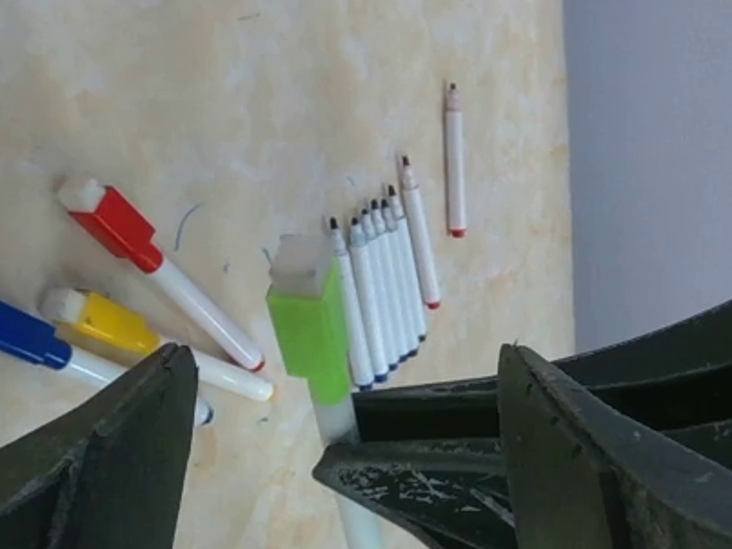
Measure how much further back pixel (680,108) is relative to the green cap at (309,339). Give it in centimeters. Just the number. 47.8
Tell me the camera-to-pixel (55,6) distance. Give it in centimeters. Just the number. 22.6
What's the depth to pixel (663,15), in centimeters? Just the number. 62.0
